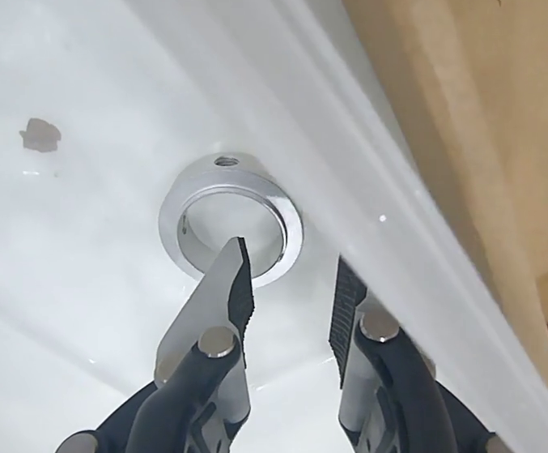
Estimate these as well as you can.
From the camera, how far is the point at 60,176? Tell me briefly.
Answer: Around 0.146m.
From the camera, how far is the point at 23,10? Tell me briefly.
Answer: 0.116m from the camera.
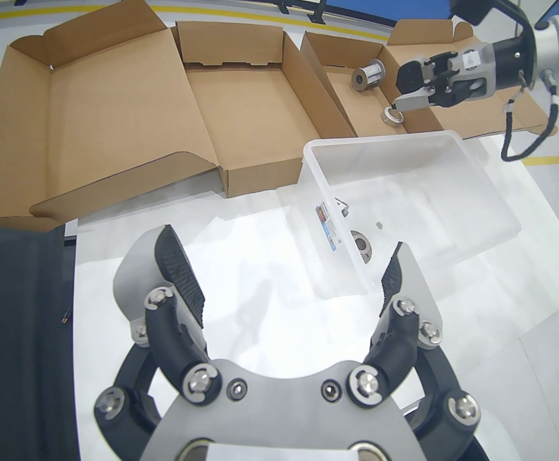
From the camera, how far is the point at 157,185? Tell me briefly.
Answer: Around 0.256m.
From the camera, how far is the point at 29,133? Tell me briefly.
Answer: 0.267m from the camera.
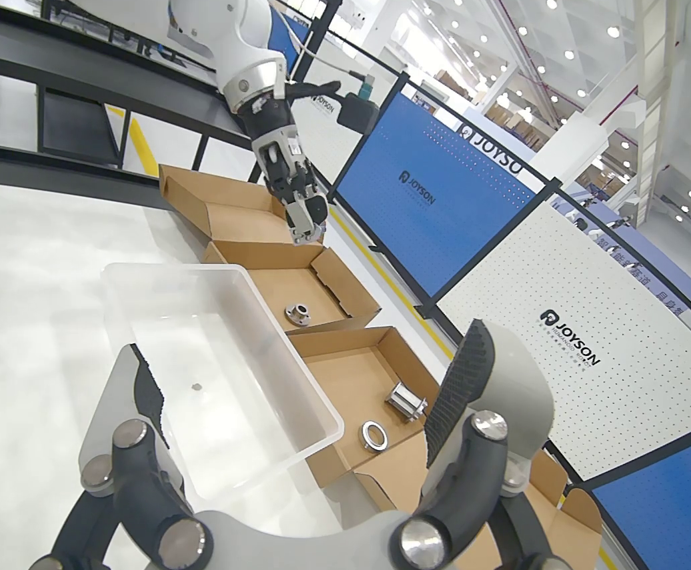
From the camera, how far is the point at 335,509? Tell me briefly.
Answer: Around 0.368m.
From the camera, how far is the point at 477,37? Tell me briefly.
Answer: 4.621m from the camera.
